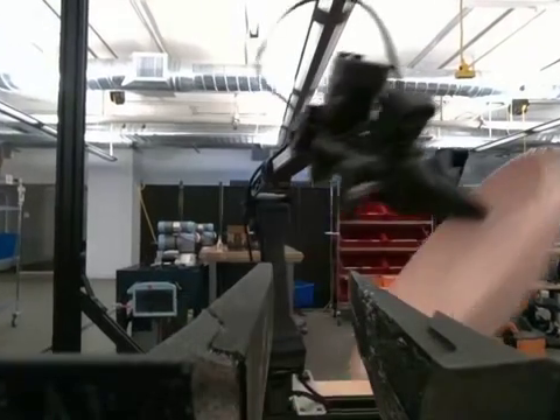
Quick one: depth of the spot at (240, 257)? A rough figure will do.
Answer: 2.7 meters
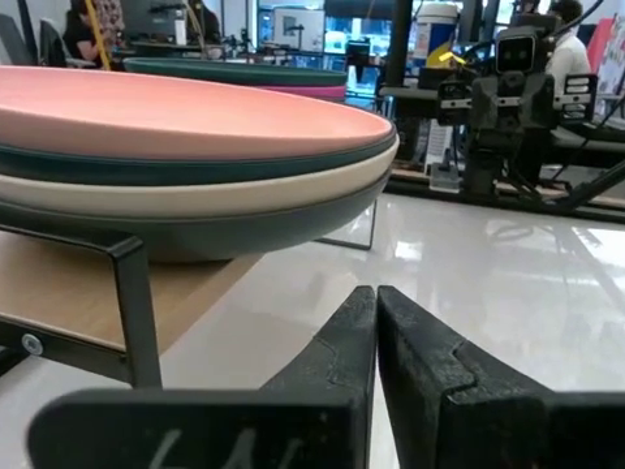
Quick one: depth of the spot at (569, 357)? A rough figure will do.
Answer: 0.4 meters
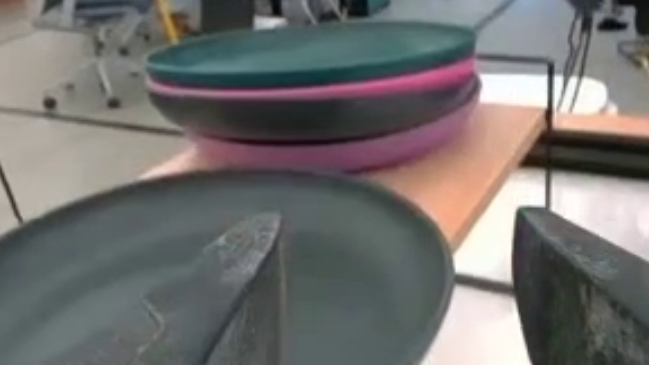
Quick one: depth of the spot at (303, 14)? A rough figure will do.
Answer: 4.5 meters
